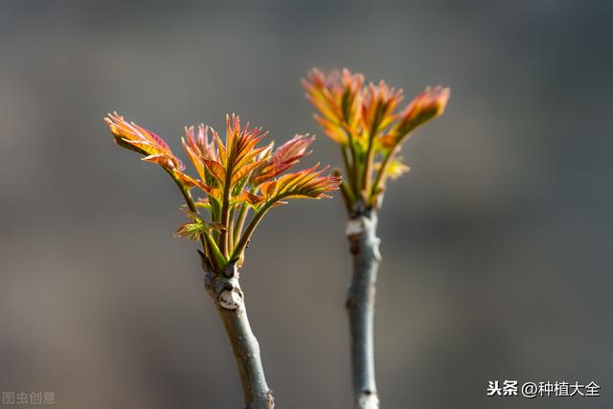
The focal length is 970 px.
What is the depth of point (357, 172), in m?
0.43
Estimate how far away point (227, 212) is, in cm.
33.7
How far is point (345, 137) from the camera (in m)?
0.43
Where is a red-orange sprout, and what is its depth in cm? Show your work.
Position in the image: (227, 180)
Edge pixels: (116, 142), (327, 195)
Span in the image = √((327 - 116)² + (195 - 142)²) = 218 px
True span ≈ 7.7 cm
Depth = focal length × true span / span in the image = 970 × 7.7 / 218 = 34.3 cm
